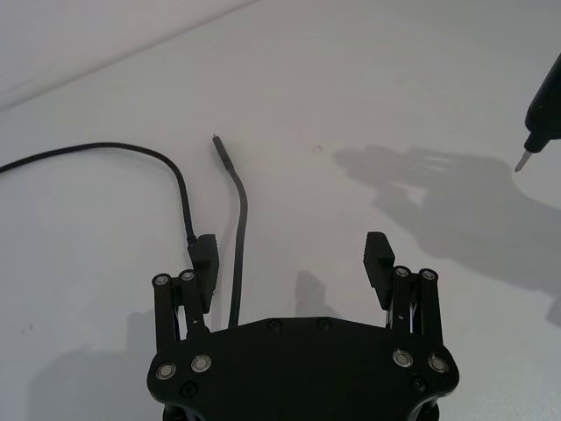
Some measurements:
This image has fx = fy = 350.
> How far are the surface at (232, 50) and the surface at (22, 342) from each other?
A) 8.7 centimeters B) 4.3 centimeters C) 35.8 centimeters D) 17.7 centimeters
C)
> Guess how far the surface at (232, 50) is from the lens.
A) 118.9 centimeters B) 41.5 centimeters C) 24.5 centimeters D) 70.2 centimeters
B)
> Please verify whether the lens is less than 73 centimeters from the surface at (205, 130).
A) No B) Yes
B)
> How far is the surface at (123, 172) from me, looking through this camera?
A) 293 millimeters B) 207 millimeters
A)
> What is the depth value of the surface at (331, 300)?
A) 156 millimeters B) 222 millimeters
B)
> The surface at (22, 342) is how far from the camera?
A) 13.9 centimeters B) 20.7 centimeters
B)
